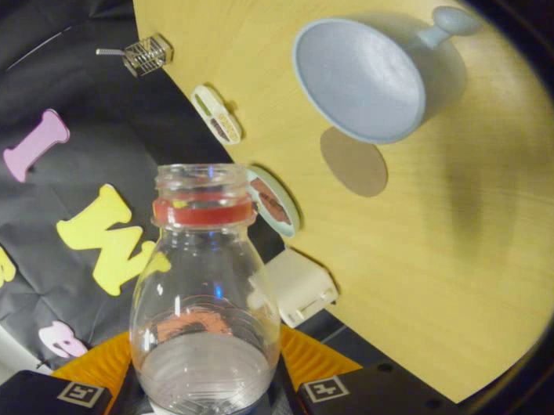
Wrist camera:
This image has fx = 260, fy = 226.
In camera coordinates, the coaster at column 355, row 162 has a depth of 11.0 inches.
Point column 26, row 99 is at a depth of 18.9 inches.
From the lens, point column 91, row 375 is about 2.3 inches away.
The additional distance from the camera to point column 26, row 132, beyond point column 300, row 125, is 7.3 inches.
The camera is separated from point column 248, row 138 by 20.8 inches.
The z-distance from the camera to point column 237, row 113 is 18.3 inches.
Along the camera's viewing axis, point column 210, row 117 is 21.1 inches out.
